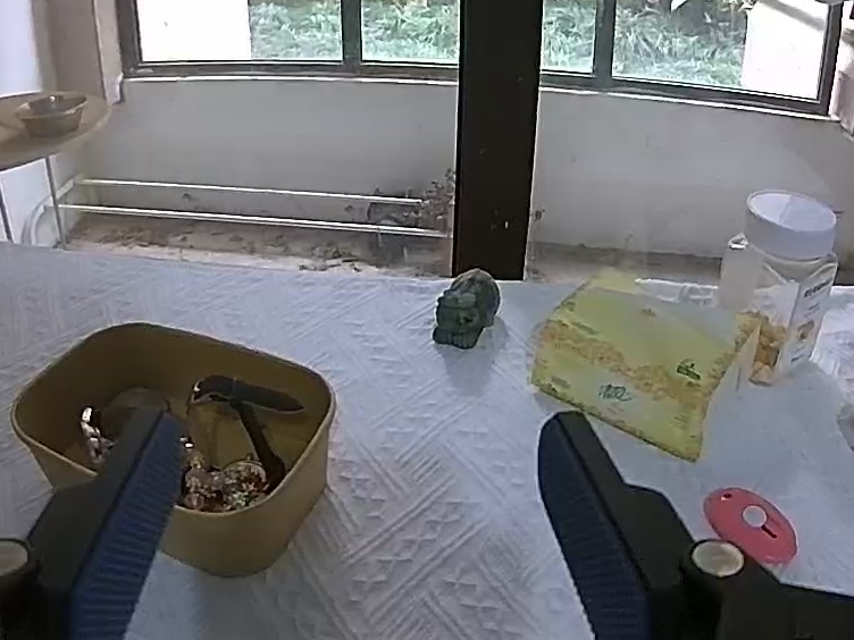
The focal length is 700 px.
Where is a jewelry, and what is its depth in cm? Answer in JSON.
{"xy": [219, 477], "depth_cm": 34.0}
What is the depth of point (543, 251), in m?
1.985
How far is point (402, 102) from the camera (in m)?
2.002
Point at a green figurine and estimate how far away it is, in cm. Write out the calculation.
Position in the image: (465, 311)
Edge pixels: (458, 348), (475, 269)
Size in pixels = √((475 - 458)² + (348 - 269)²) = 81 px
Actual size ≈ 5.8 cm
Depth = focal length · actual size / size in pixels = 700 · 5.8 / 81 = 50.1 cm
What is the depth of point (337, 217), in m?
2.179
